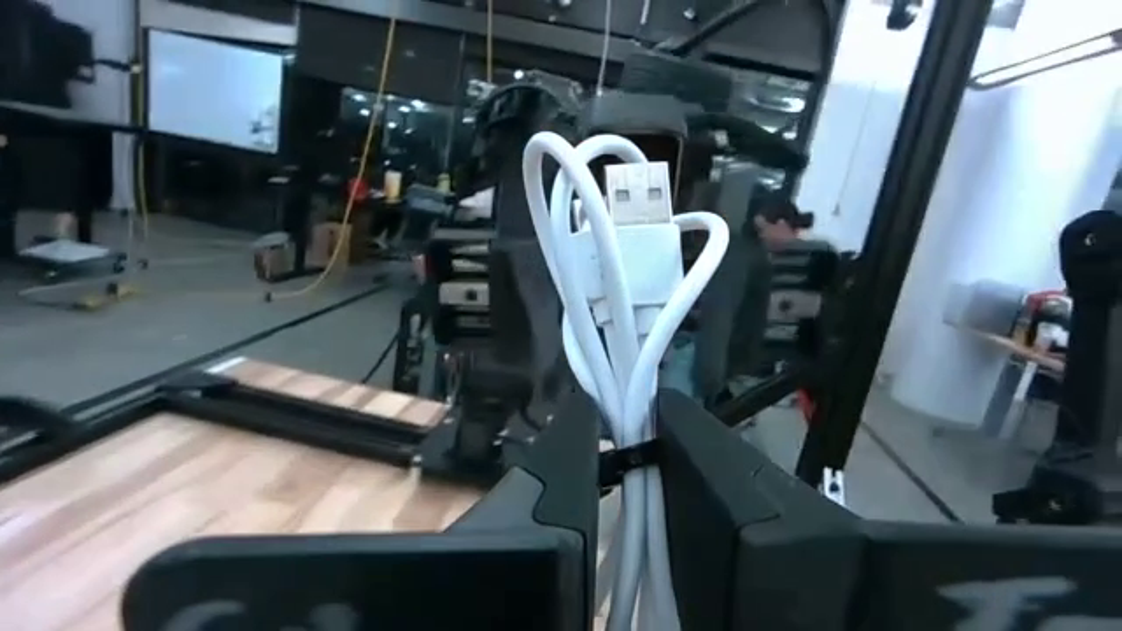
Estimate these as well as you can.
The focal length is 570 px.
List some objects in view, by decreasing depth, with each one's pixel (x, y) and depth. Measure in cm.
- cardboard box: [326, 237]; 441.8 cm
- cardboard box: [274, 256]; 410.3 cm

